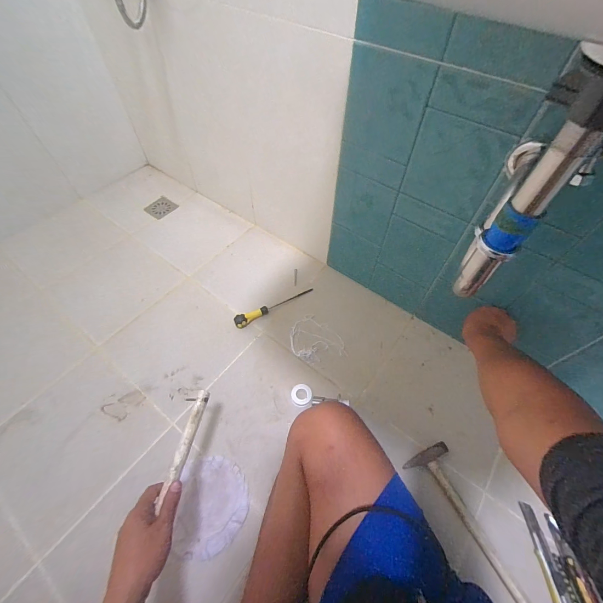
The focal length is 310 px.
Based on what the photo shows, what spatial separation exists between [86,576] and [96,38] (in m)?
1.47

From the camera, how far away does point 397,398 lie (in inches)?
29.30

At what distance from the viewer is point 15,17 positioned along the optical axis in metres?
0.86

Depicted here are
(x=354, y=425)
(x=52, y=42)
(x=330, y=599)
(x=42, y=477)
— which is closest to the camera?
(x=330, y=599)

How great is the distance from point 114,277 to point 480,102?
111.2cm

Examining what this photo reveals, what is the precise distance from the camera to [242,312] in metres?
0.86

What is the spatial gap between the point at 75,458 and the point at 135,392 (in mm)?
171

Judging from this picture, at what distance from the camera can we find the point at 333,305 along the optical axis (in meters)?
0.90

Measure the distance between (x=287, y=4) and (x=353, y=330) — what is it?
34.57 inches

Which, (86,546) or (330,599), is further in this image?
(86,546)

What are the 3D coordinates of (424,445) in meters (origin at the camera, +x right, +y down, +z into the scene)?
(0.276, 0.323, 0.685)

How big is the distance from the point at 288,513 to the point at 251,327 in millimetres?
452

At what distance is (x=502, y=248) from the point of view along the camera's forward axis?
335mm

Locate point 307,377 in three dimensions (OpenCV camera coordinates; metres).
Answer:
(0.014, 0.190, 0.765)

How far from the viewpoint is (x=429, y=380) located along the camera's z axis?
773mm

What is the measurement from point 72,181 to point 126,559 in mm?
1158

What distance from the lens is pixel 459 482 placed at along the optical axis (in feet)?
2.11

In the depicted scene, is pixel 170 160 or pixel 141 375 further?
pixel 170 160

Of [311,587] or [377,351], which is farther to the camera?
[377,351]

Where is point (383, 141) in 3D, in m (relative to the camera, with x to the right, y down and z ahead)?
(0.158, -0.309, 0.587)

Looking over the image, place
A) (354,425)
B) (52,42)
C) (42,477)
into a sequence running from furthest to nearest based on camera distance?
1. (52,42)
2. (42,477)
3. (354,425)

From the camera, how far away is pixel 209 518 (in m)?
0.60

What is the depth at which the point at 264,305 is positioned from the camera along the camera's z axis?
870mm
